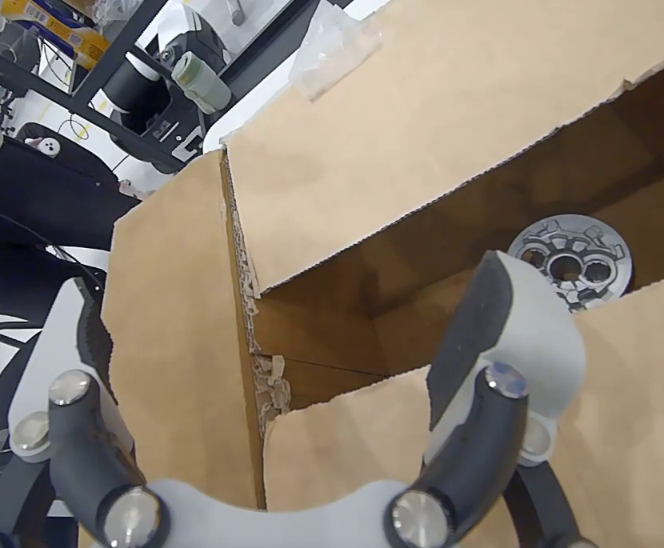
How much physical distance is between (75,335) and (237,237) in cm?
14.4

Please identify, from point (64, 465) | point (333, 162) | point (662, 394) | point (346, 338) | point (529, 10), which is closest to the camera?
point (64, 465)

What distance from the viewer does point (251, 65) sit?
92.1 centimetres

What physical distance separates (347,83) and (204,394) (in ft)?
0.604

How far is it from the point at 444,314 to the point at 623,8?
21.4 centimetres

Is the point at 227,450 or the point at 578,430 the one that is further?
the point at 227,450

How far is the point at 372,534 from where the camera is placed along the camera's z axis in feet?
0.209

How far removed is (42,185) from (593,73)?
805mm

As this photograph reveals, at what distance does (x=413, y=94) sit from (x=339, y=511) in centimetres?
17.6

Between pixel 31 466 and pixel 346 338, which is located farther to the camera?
pixel 346 338

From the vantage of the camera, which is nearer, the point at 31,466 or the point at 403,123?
the point at 31,466

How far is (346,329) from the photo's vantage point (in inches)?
11.47

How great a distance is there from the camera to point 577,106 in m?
0.142

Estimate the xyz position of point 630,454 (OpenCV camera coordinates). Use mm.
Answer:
(80, 49, 113)

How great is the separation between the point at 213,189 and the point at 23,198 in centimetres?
60.2

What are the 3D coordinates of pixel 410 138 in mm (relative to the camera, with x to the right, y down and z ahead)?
(36, -60, 182)

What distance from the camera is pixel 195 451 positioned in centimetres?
19.2

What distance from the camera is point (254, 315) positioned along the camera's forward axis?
0.211 meters

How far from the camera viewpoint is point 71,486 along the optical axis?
0.065m

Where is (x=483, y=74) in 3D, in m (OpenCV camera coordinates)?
(0.065, -0.084, 0.167)

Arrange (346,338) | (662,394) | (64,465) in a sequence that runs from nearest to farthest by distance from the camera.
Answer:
(64,465) < (662,394) < (346,338)

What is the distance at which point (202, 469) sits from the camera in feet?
0.615

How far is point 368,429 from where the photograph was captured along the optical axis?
15.1cm
